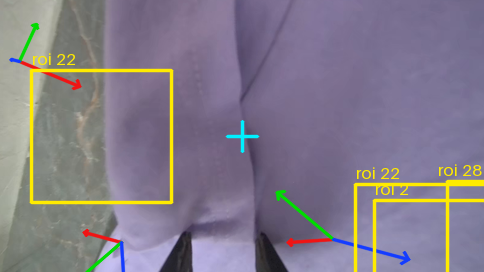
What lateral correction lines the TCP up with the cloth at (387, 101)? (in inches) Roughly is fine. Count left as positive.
-2
